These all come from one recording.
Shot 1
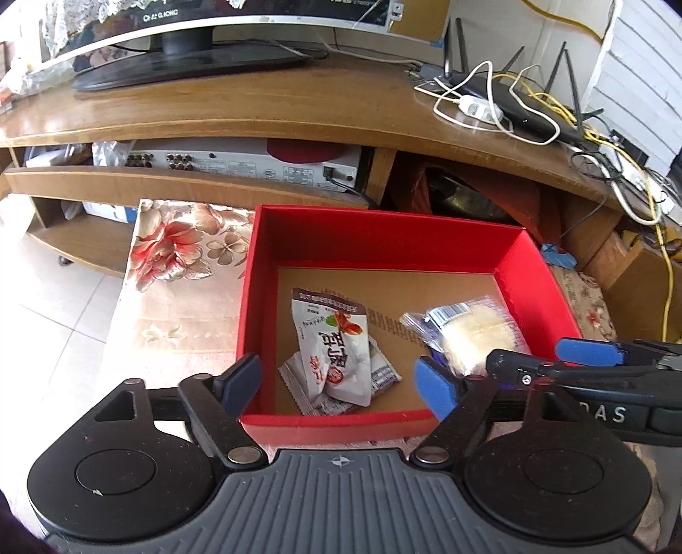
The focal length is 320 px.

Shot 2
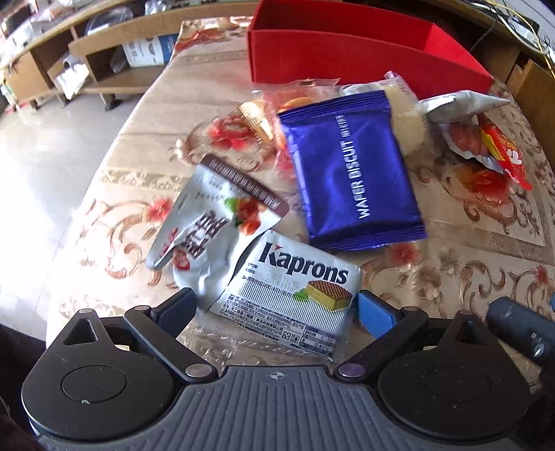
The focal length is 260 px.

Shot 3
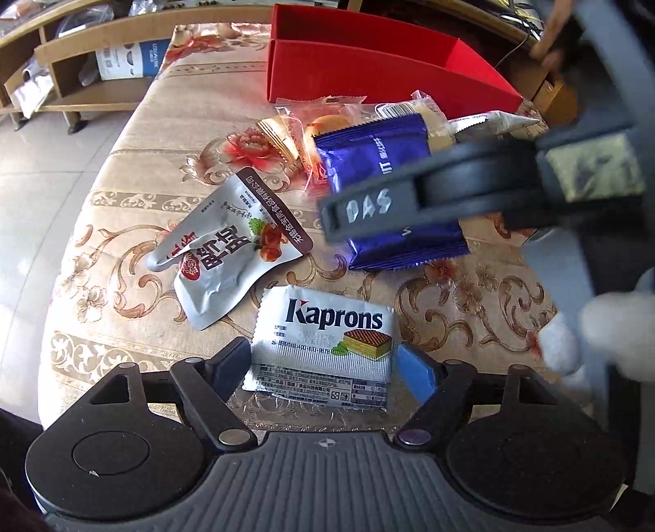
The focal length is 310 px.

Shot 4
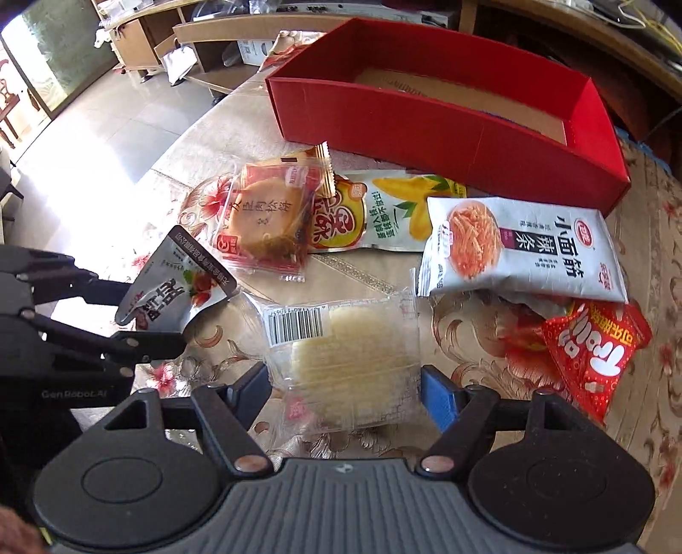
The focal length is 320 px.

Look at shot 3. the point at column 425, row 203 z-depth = 8.8 centimeters
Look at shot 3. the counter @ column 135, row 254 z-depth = 16.7 centimeters
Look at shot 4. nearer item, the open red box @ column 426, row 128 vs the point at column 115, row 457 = the point at column 115, row 457
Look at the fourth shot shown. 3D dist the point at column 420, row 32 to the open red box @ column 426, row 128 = 18.6 centimeters
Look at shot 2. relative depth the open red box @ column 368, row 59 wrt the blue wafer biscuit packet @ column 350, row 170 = 5.0 centimeters
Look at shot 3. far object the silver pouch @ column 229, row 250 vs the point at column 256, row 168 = the point at column 256, row 168
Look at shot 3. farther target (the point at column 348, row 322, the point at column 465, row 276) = the point at column 465, row 276
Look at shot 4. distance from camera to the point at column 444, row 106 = 17.0 centimeters
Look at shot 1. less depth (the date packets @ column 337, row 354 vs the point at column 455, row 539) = the point at column 455, row 539
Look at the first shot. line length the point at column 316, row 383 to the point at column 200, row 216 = 24.4 centimeters
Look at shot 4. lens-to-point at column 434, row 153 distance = 21.0 centimeters
